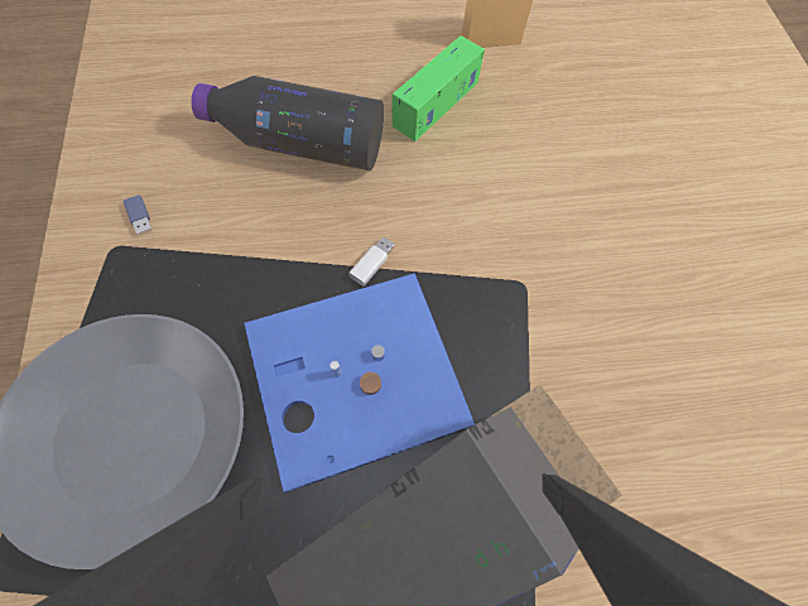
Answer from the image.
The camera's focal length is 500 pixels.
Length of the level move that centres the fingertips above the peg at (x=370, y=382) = 0.08 m
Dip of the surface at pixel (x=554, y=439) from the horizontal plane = 0 degrees
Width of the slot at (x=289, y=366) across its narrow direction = 0.01 m
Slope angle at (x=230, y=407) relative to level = 35 degrees
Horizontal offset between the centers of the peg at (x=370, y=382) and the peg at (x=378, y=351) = 0.02 m
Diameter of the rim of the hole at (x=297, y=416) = 0.02 m
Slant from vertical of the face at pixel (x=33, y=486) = 58 degrees
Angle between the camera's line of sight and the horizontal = 65 degrees
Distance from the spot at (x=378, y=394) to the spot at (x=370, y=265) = 0.10 m
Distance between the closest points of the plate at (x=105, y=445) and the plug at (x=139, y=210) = 0.08 m
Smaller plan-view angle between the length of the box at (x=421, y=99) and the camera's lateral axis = 51 degrees
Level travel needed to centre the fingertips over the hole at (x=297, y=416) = 0.09 m
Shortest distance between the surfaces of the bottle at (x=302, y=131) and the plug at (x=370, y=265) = 0.06 m
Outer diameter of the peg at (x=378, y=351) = 0.01 m
